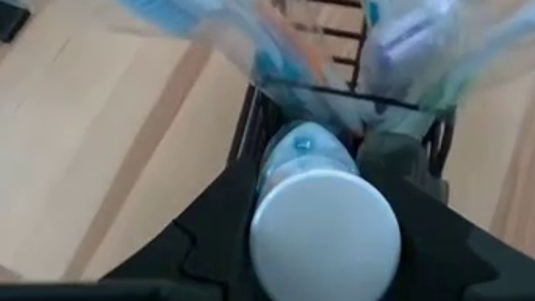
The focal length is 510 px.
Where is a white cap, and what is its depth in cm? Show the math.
Location: (326, 231)
Endpoints: (251, 245), (399, 245)
Size in pixels = 399 - 251 = 148 px
Actual size ≈ 2.2 cm
Depth = focal length · actual size / size in pixels = 510 · 2.2 / 148 = 7.6 cm
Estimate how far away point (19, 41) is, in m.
0.323
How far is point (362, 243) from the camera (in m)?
0.074
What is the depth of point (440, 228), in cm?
7.2
